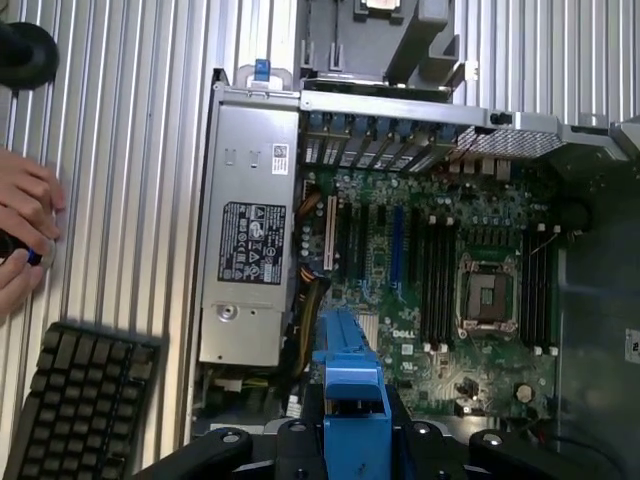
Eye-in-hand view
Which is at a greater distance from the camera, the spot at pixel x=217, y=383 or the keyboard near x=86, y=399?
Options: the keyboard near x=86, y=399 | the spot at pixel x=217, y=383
the keyboard near x=86, y=399
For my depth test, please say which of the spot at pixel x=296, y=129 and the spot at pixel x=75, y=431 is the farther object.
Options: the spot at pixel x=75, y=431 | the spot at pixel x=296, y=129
the spot at pixel x=75, y=431
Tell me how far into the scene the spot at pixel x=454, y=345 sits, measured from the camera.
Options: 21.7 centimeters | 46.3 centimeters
46.3 centimeters
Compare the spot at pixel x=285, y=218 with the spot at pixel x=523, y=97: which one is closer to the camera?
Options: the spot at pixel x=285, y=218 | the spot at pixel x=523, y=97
the spot at pixel x=285, y=218
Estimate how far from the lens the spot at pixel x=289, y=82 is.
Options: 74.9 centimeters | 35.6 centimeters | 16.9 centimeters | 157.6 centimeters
35.6 centimeters
